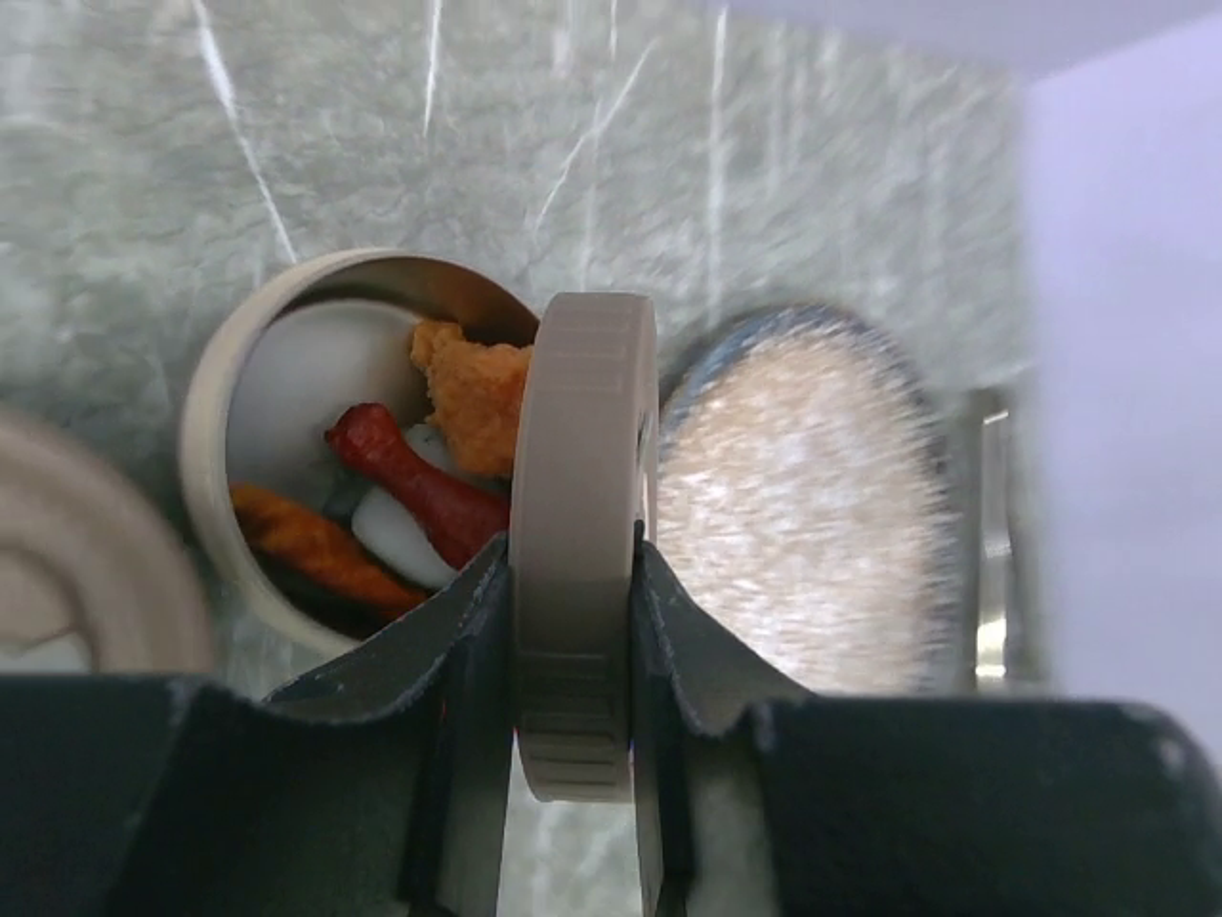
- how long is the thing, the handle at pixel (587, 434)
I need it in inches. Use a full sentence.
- The span of the handle at pixel (587, 434) along its longest direction is 3.8 in.
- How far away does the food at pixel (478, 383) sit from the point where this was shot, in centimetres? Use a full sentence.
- Looking through the camera, the food at pixel (478, 383) is about 22.9 cm away.
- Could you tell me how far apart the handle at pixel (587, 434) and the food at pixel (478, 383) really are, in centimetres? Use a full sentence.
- Taking depth into account, the handle at pixel (587, 434) and the food at pixel (478, 383) are 10.9 cm apart.
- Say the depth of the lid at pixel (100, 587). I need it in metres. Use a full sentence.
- Along the camera's viewing axis, the lid at pixel (100, 587) is 0.148 m out.
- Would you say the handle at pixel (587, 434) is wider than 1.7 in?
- No.
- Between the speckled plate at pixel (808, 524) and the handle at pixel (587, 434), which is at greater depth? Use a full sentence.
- In terms of distance to the camera, between the speckled plate at pixel (808, 524) and the handle at pixel (587, 434) the larger belongs to the speckled plate.
